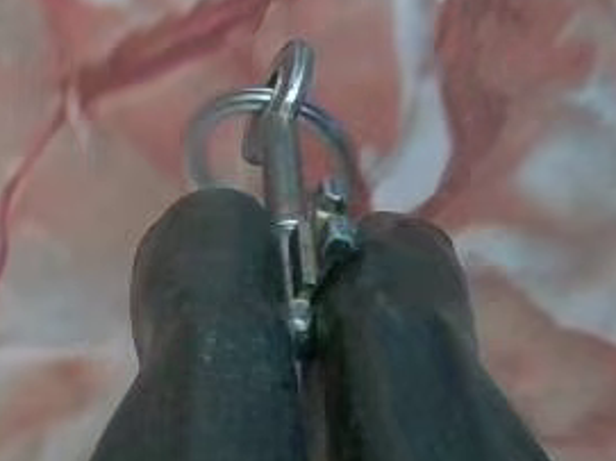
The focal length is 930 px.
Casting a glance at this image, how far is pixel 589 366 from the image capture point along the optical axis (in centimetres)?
26.1

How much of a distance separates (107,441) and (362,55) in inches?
5.22

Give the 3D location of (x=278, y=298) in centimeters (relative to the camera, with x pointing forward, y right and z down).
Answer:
(8.3, -0.3, 0.6)

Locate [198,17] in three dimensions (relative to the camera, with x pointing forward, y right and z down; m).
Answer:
(0.172, -0.020, -0.040)

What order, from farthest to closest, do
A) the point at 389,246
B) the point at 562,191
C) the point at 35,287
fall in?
the point at 562,191
the point at 35,287
the point at 389,246

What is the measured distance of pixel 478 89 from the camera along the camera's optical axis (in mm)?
201

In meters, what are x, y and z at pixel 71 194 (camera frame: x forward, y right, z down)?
(0.181, -0.047, -0.007)

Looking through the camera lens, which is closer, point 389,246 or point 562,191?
point 389,246

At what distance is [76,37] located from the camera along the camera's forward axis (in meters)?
0.165

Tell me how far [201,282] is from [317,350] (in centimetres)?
1.2

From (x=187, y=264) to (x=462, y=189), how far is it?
0.451 ft

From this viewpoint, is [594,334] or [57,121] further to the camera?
[594,334]

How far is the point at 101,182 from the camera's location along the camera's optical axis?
18.2 cm

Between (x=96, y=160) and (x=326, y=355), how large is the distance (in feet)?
0.369

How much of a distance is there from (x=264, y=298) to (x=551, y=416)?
8.08 inches

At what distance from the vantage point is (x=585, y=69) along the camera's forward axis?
0.683ft

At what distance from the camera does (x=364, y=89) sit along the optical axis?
192 mm

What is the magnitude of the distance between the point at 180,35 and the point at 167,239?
0.089m

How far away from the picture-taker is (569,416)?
270 millimetres

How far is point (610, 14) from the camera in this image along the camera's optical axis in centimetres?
20.3

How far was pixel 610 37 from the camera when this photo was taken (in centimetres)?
20.7

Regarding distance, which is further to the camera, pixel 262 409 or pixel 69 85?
pixel 69 85

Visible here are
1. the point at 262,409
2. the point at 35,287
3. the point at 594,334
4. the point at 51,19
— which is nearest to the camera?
the point at 262,409
